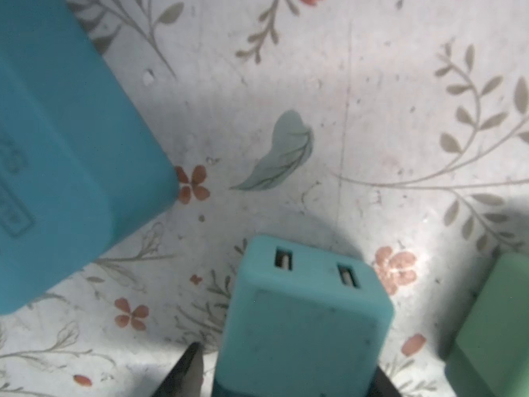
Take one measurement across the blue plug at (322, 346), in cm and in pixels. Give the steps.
Actual size ≈ 3.9 cm
Edges: (225, 322), (377, 361)
Size in pixels = √((377 - 225)² + (361 - 322)²) = 157 px
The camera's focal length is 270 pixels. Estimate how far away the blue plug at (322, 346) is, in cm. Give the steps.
Depth = focal length · actual size / size in pixels = 270 · 3.9 / 157 = 6.7 cm
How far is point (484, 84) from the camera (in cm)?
6.9
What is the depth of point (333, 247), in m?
0.085
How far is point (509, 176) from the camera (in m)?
0.075
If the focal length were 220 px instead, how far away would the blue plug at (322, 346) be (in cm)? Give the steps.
Depth = focal length · actual size / size in pixels = 220 · 3.9 / 157 = 5.5 cm
